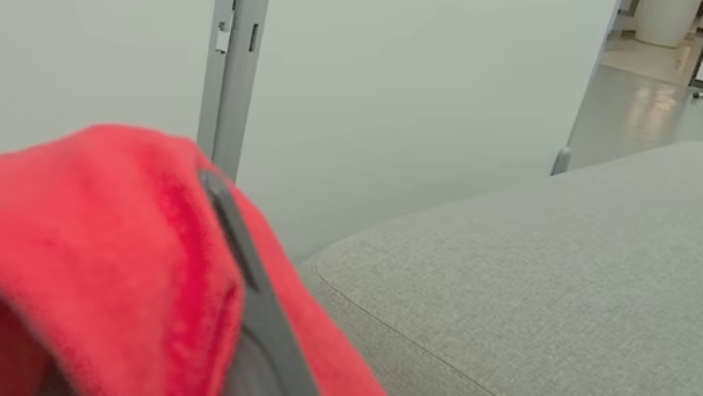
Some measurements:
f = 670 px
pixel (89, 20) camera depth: 24 in
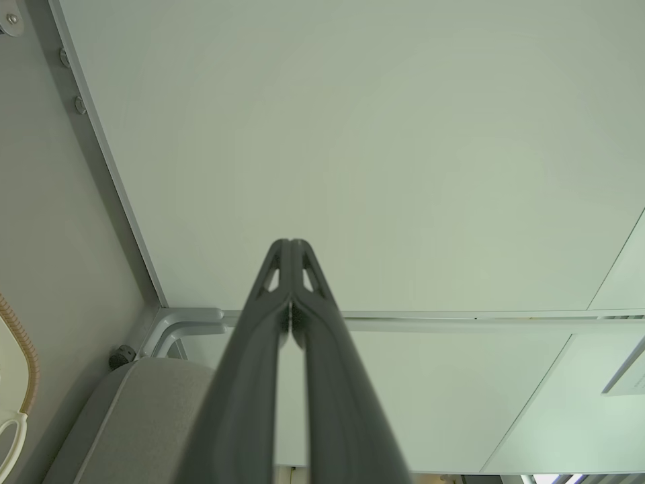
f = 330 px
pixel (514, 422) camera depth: 49 in
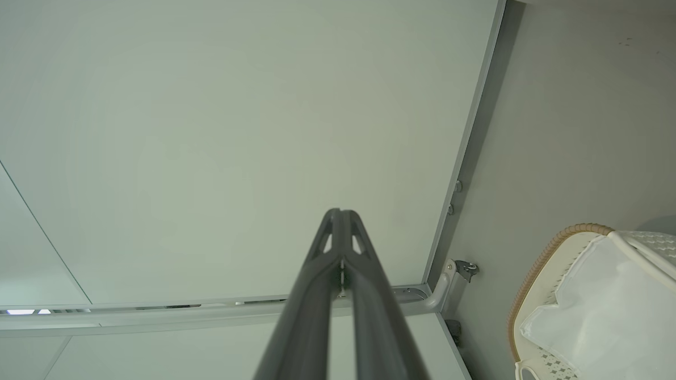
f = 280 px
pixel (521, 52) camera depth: 25 in
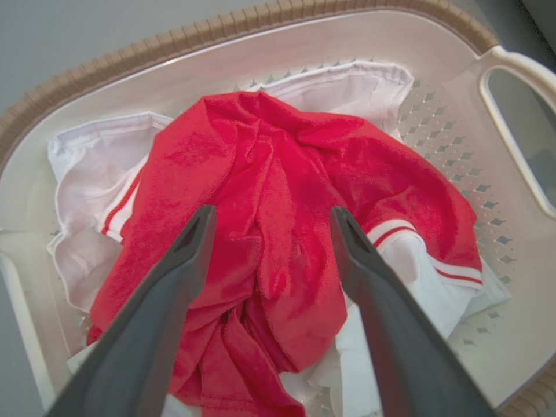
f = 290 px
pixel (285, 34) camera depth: 6 in
